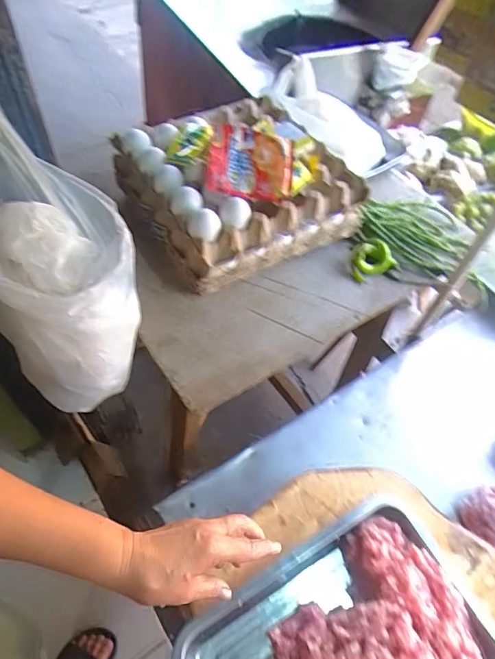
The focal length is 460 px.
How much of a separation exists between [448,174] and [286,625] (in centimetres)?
84.6

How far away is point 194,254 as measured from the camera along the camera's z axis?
621 mm

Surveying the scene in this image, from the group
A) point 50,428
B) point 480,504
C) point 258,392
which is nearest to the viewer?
point 480,504

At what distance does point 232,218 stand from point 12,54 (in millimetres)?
317

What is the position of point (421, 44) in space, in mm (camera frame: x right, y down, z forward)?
(365, -598, 955)

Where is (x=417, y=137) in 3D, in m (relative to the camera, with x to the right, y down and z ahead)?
(0.401, -0.453, 1.074)

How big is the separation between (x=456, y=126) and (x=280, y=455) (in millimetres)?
1118

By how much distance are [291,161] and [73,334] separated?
39.7 centimetres

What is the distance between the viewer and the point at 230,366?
0.61m

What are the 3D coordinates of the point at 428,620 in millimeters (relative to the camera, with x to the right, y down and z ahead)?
(179, 289, 451)

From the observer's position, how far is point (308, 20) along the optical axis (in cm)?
138.5

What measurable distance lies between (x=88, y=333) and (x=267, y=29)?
1185 millimetres

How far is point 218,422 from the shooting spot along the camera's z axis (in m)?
1.58

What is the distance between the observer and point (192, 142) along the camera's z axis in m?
0.67

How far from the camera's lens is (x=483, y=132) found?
1190 millimetres

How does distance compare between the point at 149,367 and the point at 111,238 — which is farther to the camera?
the point at 149,367

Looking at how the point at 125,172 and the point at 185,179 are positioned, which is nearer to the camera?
the point at 185,179

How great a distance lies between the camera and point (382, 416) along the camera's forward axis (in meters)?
0.75

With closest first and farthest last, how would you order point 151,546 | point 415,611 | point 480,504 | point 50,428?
point 151,546 → point 415,611 → point 480,504 → point 50,428

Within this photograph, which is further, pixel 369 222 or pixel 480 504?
pixel 369 222

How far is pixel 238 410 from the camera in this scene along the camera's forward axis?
1565 mm

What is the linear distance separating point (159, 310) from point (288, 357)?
7.70 inches

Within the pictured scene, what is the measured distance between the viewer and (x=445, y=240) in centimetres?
77.6
